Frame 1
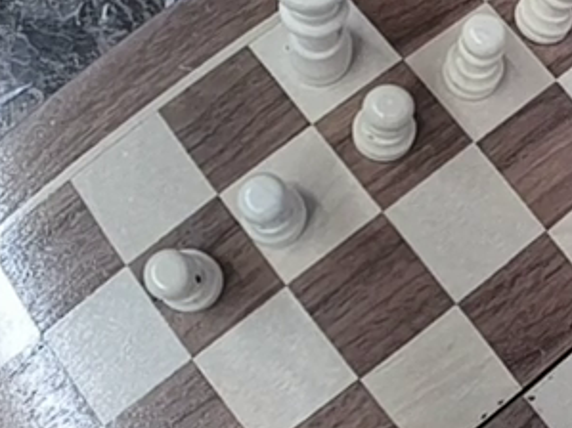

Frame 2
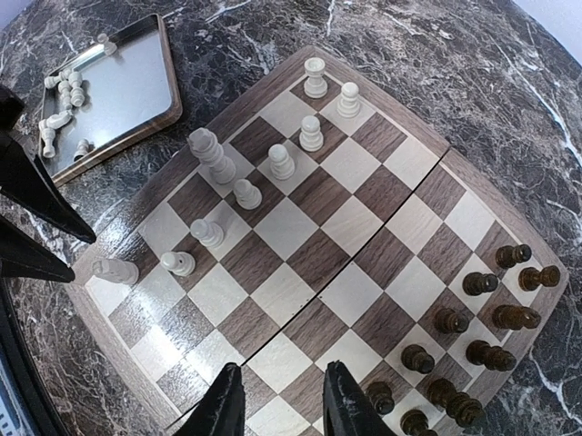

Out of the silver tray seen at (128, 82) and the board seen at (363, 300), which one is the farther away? The more distant is the silver tray.
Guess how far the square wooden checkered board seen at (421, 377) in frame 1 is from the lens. Approximately 157 mm.
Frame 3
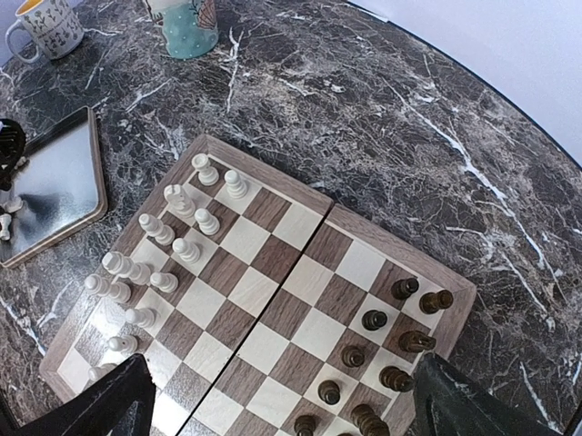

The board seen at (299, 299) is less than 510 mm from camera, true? Yes.
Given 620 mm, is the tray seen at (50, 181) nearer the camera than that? Yes.
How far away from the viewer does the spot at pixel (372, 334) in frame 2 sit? That's 176 mm.
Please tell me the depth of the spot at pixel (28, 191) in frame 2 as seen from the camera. Estimated at 114 mm.
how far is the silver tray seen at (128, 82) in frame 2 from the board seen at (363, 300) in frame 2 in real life Close to 301 mm.
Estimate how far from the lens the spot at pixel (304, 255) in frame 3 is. About 238 mm.
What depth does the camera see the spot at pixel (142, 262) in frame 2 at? Close to 203 mm.
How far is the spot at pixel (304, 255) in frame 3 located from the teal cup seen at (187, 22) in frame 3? My estimate is 301 mm.
